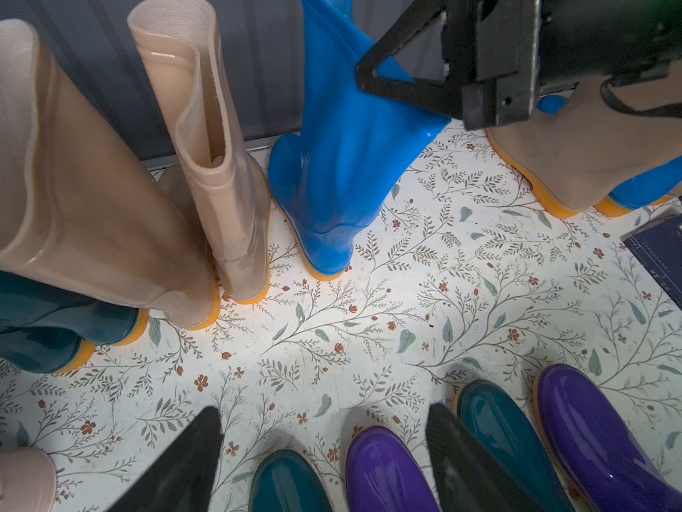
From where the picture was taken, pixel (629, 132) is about 0.36 m away.
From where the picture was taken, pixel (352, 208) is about 0.25 m away.
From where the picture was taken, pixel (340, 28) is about 0.20 m away.
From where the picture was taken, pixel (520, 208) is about 0.50 m away.
